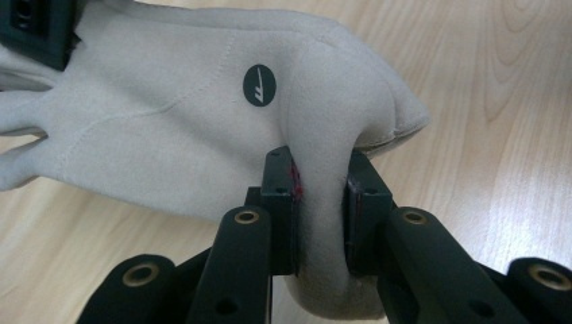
How far into the scene is the round dark logo located at x=261, y=84, counting from the camera in cm? Roughly is fine. Number only. -> 12
Need to know if pixel x=348, y=239 is further from the camera than pixel x=387, y=50. -> No
Is the distance from the camera to pixel x=235, y=254 smaller than the distance from the camera to pixel x=530, y=172? -> Yes
If I drew a straight line from pixel x=530, y=172 to the round dark logo located at x=261, y=84, how long would it be in cm? Roughly is fine. Number only. -> 16
Please estimate how far pixel x=304, y=186 lies from pixel x=235, y=254. Report lengths in cm. Roughly is fine. Number only. -> 4
I'm wondering how far pixel x=486, y=101 is from pixel x=401, y=226. Report lengths in cm. Roughly is fine. Number only. -> 17
Pixel x=304, y=186 or pixel x=401, y=226, which one's closer? -> pixel x=401, y=226
How far does the camera sit from pixel x=486, y=101 in cm? Roughly is fine. Number only. -> 19
